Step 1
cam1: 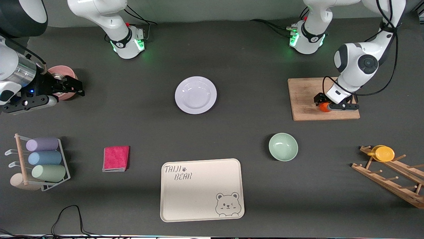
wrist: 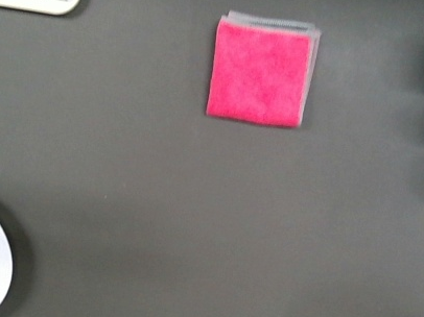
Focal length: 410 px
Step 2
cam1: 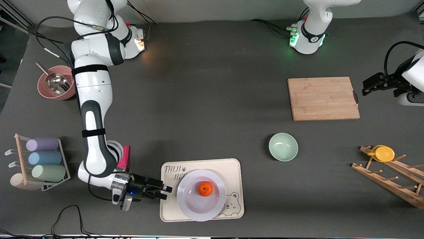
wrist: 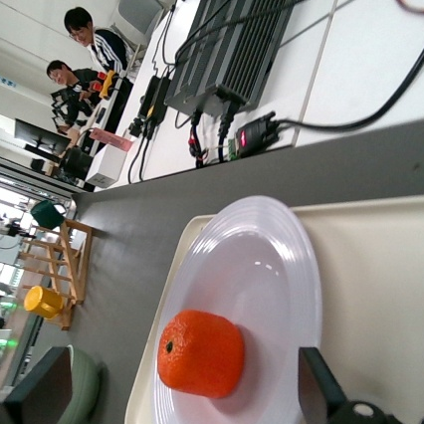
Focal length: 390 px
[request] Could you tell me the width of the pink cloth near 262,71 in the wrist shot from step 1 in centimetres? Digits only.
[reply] 12.3
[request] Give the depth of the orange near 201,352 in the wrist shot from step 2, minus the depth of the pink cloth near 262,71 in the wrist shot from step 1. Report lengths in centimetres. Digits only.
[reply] -20.5
